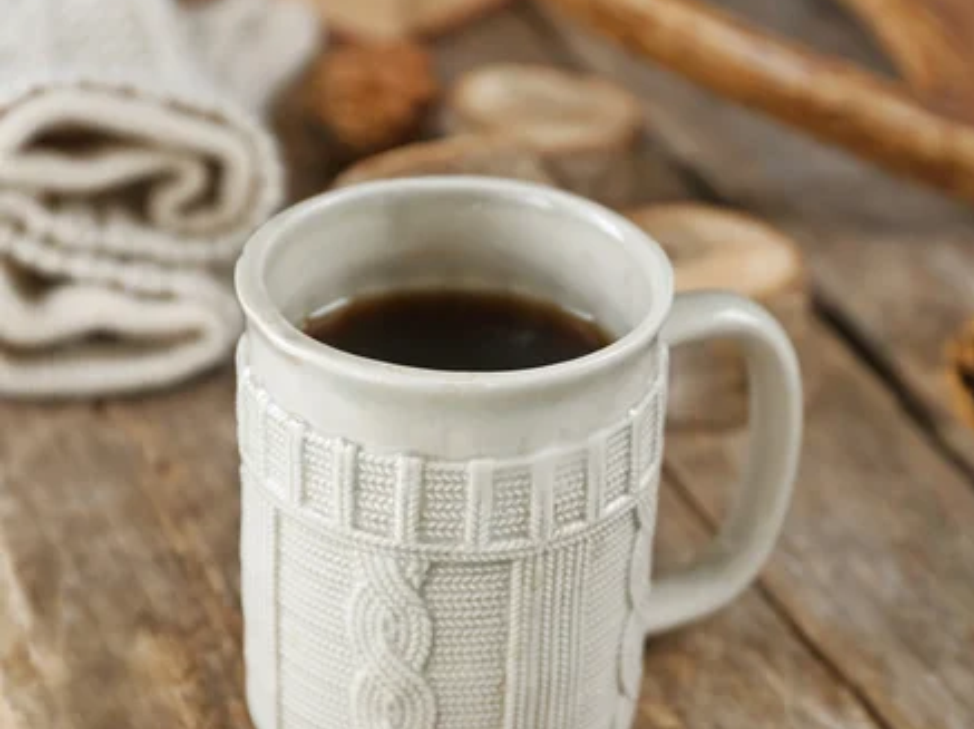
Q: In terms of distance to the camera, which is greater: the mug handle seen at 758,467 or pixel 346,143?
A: Pixel 346,143
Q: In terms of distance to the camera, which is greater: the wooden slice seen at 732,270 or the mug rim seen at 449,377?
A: The wooden slice
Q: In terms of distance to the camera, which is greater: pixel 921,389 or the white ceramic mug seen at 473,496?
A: Pixel 921,389
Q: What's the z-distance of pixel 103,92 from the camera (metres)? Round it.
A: 0.59 metres
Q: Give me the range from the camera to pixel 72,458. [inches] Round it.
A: 23 inches
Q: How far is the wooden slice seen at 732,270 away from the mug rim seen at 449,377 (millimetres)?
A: 191 millimetres
